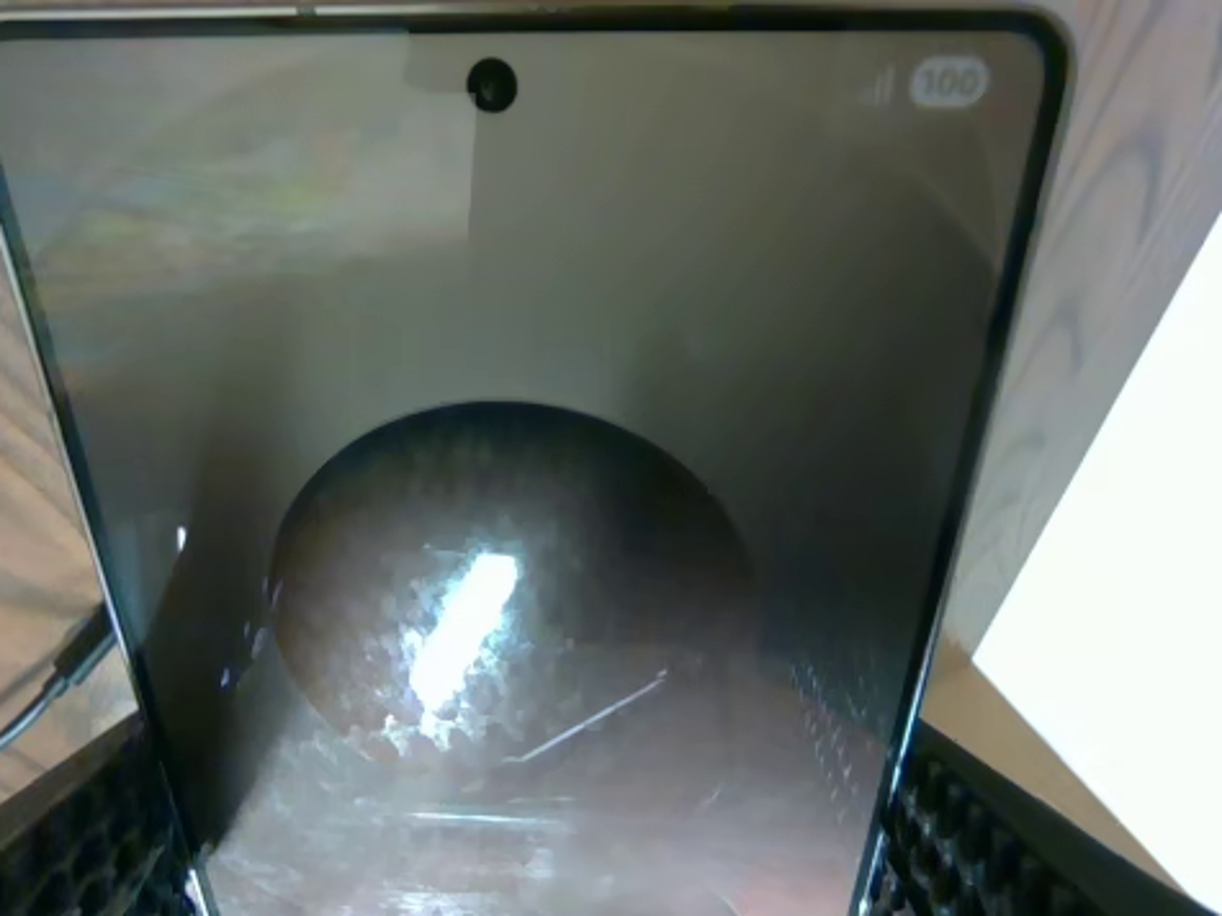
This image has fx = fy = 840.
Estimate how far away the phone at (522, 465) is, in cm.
7.8
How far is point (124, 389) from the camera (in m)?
0.076
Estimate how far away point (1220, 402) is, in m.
0.519
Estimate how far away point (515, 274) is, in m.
0.071
